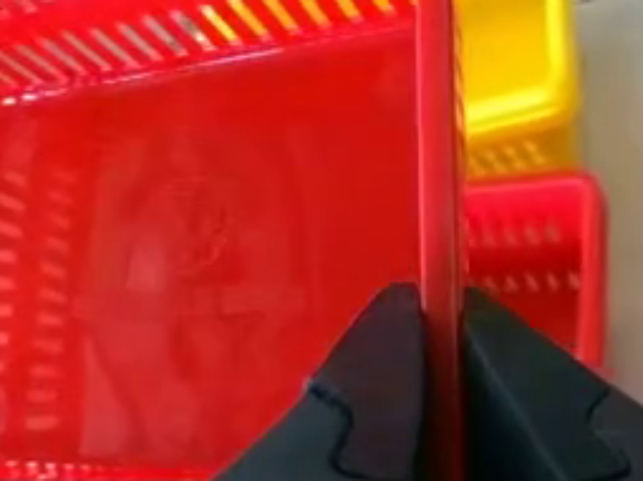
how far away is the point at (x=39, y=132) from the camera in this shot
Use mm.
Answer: around 214 mm
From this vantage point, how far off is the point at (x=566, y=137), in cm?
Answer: around 28 cm
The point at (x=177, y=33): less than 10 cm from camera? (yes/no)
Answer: no
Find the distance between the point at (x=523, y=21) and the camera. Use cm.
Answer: around 34 cm
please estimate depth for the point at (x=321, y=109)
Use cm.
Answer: around 18 cm
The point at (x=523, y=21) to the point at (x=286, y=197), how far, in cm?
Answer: around 21 cm
